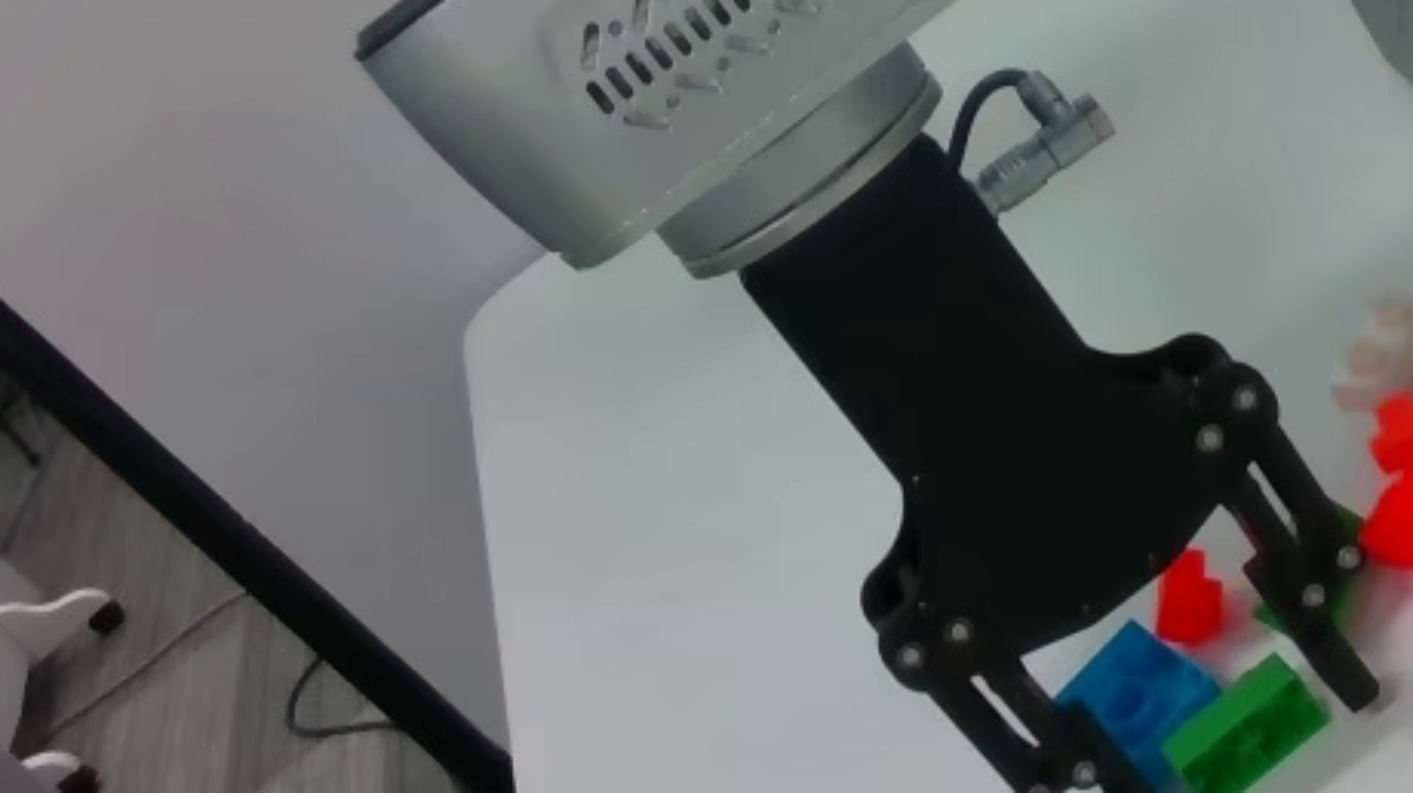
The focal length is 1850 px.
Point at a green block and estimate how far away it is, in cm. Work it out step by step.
Position in the image: (1267, 711)
Opposite edges: (1184, 782), (1304, 686)
Apparent size = sqrt((1304 - 1184)^2 + (782 - 686)^2) = 154 px
Physical size: about 3.2 cm
Depth = focal length * physical size / apparent size = 1850 * 3.2 / 154 = 38.4 cm
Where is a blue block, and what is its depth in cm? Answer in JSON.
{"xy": [1138, 686], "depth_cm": 40.7}
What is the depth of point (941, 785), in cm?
43.7
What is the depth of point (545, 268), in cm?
82.1
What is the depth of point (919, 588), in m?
0.34
